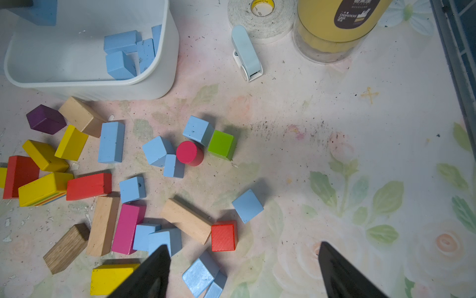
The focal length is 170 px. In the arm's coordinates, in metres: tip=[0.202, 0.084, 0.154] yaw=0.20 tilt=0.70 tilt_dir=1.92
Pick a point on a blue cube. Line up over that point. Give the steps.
Blue cube: pixel (248, 207)
Going straight down, the gripper lands at: (252, 221)
Error right in the image ≈ -0.004 m
Error up in the image ≈ 0.015 m
Image right, in the arm's axes = (cos(yaw), sin(yaw)) = (cos(0.20), sin(0.20)) = (0.980, 0.199)
Image up, in the arm's axes = (-sin(yaw), cos(yaw)) = (-0.199, 0.980)
Move = error right * image right + error up * image up = -0.004 * (0.980, 0.199) + 0.015 * (-0.199, 0.980) = (-0.007, 0.014) m
New position = tip + move = (0.202, 0.084) + (-0.007, 0.014) = (0.195, 0.098) m
Distance to move = sqrt((-0.007)^2 + 0.014^2) = 0.016 m
Lined up before moving (within 0.02 m)? 0.016 < 0.02, so yes
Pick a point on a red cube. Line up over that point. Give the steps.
Red cube: pixel (223, 229)
Going straight down, the gripper lands at: (252, 221)
Error right in the image ≈ -0.036 m
Error up in the image ≈ -0.009 m
Image right, in the arm's axes = (cos(yaw), sin(yaw)) = (cos(0.20), sin(0.20)) = (0.980, 0.199)
Image up, in the arm's axes = (-sin(yaw), cos(yaw)) = (-0.199, 0.980)
Move = error right * image right + error up * image up = -0.036 * (0.980, 0.199) + (-0.009) * (-0.199, 0.980) = (-0.033, -0.016) m
New position = tip + move = (0.202, 0.084) + (-0.033, -0.016) = (0.169, 0.068) m
Distance to move = sqrt((-0.033)^2 + (-0.016)^2) = 0.037 m
Lined up before moving (within 0.02 m)? 0.037 >= 0.02, so no
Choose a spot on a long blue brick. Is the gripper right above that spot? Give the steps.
Long blue brick: pixel (111, 143)
Going straight down, the gripper lands at: (252, 221)
Error right in the image ≈ -0.221 m
Error up in the image ≈ 0.101 m
Image right, in the arm's axes = (cos(yaw), sin(yaw)) = (cos(0.20), sin(0.20)) = (0.980, 0.199)
Image up, in the arm's axes = (-sin(yaw), cos(yaw)) = (-0.199, 0.980)
Move = error right * image right + error up * image up = -0.221 * (0.980, 0.199) + 0.101 * (-0.199, 0.980) = (-0.237, 0.055) m
New position = tip + move = (0.202, 0.084) + (-0.237, 0.055) = (-0.035, 0.139) m
Distance to move = sqrt((-0.237)^2 + 0.055^2) = 0.243 m
Lined up (within 0.02 m)? 0.243 >= 0.02, so no
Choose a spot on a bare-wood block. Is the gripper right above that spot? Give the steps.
Bare-wood block: pixel (68, 247)
Going straight down, the gripper lands at: (252, 221)
Error right in the image ≈ -0.265 m
Error up in the image ≈ -0.042 m
Image right, in the arm's axes = (cos(yaw), sin(yaw)) = (cos(0.20), sin(0.20)) = (0.980, 0.199)
Image up, in the arm's axes = (-sin(yaw), cos(yaw)) = (-0.199, 0.980)
Move = error right * image right + error up * image up = -0.265 * (0.980, 0.199) + (-0.042) * (-0.199, 0.980) = (-0.251, -0.094) m
New position = tip + move = (0.202, 0.084) + (-0.251, -0.094) = (-0.049, -0.010) m
Distance to move = sqrt((-0.251)^2 + (-0.094)^2) = 0.268 m
Lined up (within 0.02 m)? 0.268 >= 0.02, so no
